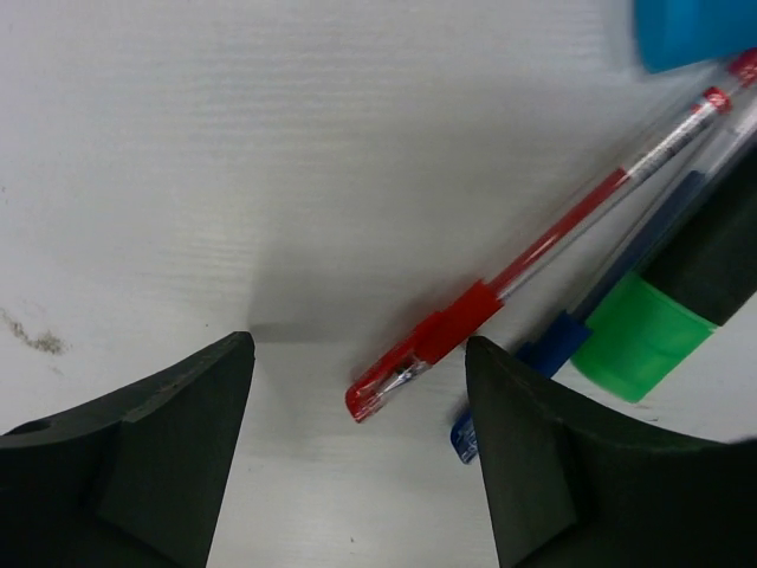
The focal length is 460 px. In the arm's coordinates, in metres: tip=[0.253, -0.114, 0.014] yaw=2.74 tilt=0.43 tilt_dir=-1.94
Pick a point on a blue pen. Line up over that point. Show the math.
Blue pen: pixel (565, 334)
Spot straight below the gripper: (357, 338)
Gap right in the image ≈ 0.063 m
Gap up in the image ≈ 0.008 m
Image right, in the arm's axes = (cos(yaw), sin(yaw)) = (cos(2.74), sin(2.74)) = (-0.920, 0.391)
Image up, in the arm's axes = (-sin(yaw), cos(yaw)) = (-0.391, -0.920)
Move = gap right × image right + gap up × image up = 0.063 × (-0.920, 0.391) + 0.008 × (-0.391, -0.920) = (-0.061, 0.017) m
Target = tip + move = (0.253, -0.114) + (-0.061, 0.017) = (0.192, -0.097) m
Length of the move = √((-0.061)² + 0.017²) = 0.063 m
Lined up before moving (within 0.02 m)? 0.063 ≥ 0.02, so no
